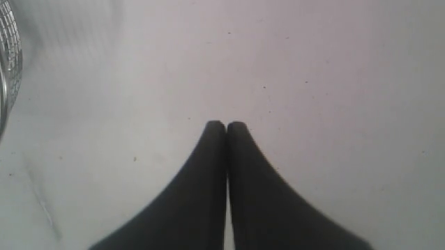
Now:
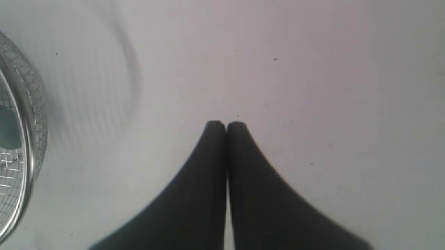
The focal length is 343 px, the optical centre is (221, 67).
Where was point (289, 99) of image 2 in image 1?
[288, 10]
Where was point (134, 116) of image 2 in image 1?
[116, 34]
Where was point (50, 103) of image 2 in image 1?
[22, 20]
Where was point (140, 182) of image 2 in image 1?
[127, 104]
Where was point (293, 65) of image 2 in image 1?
out of view
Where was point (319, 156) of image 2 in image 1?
[318, 72]
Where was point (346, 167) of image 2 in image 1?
[346, 83]
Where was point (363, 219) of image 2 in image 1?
[360, 135]
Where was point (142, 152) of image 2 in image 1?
[128, 72]
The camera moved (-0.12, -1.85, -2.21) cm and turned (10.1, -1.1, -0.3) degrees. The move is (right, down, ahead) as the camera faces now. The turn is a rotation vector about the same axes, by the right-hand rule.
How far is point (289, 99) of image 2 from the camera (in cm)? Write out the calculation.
Match in image 1: (288, 10)
Lens distortion: small
Corrected for the turn = (288, 10) rotated by (-10.1, 1.1, 0.3) degrees = (294, 71)
Disparity in y = 71 - 99 = -28 px
Pixels from centre = 71 - 67 = 4 px
Depth = (focal length · move down - pixels from centre · move ahead) / disparity = (343 · (-1.85) - 4 · (-2.21)) / (-28) = (-634.55 - (-8.84)) / (-28) = -625.71 / (-28) = 22.3 cm
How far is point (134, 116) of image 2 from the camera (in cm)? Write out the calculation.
Match in image 1: (116, 34)
Lens distortion: small
Corrected for the turn = (116, 34) rotated by (-10.1, 1.1, 0.3) degrees = (123, 94)
Disparity in y = 94 - 116 = -22 px
Pixels from centre = 94 - 67 = 27 px
Depth = (focal length · move down - pixels from centre · move ahead) / disparity = (343 · (-1.85) - 27 · (-2.21)) / (-22) = (-634.55 - (-59.67)) / (-22) = -574.88 / (-22) = 26.1 cm
